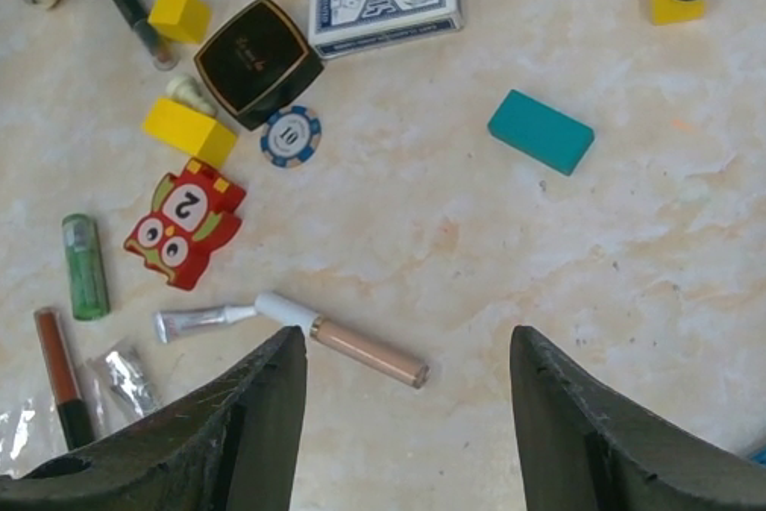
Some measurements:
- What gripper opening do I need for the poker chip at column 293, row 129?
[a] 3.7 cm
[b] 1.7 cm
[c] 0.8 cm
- a
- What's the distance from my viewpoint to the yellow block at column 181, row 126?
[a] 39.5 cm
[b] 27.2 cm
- a
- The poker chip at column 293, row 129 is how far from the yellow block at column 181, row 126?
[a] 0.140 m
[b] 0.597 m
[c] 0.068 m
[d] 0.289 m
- c
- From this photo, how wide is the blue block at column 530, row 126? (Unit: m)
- 0.026 m
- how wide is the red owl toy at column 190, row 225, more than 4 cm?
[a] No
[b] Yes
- b
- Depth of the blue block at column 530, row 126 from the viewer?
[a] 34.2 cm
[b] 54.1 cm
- a
